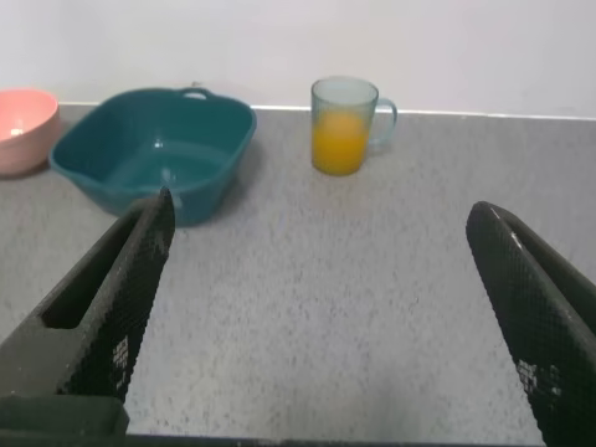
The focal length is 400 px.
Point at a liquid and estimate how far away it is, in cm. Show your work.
Position in the image: (340, 132)
Edges: (313, 142), (366, 142)
Size in pixels = 366 - 313 = 53 px
Actual size: about 6.9 cm
Distance from the camera = focal length * actual size / size in pixels = 400 * 6.9 / 53 = 52.1 cm
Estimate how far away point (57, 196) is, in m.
0.516
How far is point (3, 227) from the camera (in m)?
0.474
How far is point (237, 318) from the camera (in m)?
0.388
